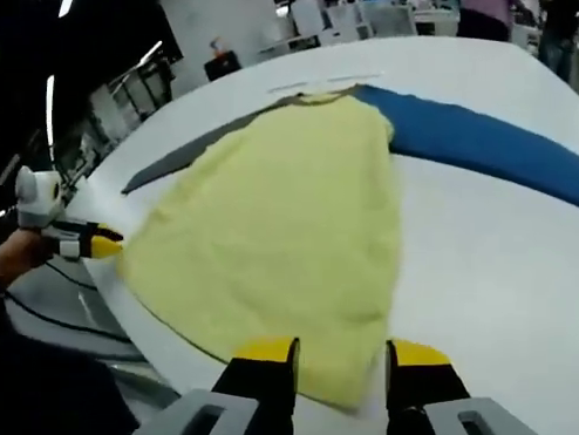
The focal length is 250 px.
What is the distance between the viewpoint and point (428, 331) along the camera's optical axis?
0.110 m

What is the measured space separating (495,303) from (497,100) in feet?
1.038

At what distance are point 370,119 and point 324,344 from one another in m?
0.249

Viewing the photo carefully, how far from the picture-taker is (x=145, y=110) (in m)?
4.353

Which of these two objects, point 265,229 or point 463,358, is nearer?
point 463,358

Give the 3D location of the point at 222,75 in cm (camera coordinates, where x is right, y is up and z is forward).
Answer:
(-82.3, 157.0, 240.5)

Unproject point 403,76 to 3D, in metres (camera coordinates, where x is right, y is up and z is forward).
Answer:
(0.201, 0.269, 0.377)

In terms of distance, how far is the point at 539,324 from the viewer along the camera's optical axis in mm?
76

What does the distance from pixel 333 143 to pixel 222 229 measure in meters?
0.150

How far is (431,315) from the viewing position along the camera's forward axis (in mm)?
115

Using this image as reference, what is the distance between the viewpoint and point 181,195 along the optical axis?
0.332 m

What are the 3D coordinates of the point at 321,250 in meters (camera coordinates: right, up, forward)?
(0.023, -0.024, 0.176)

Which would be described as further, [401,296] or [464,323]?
[401,296]

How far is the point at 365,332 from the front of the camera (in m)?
0.123

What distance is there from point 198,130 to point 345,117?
0.400 m

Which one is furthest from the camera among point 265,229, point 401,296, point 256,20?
point 256,20

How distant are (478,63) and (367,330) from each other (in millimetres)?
597

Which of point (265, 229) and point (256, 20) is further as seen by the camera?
point (256, 20)

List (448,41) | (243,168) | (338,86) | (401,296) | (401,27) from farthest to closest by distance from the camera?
1. (401,27)
2. (448,41)
3. (338,86)
4. (243,168)
5. (401,296)

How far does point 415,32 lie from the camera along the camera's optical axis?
150.3 cm

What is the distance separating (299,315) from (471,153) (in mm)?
209

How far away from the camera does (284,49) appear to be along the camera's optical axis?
244.5 centimetres

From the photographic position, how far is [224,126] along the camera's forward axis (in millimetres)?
489
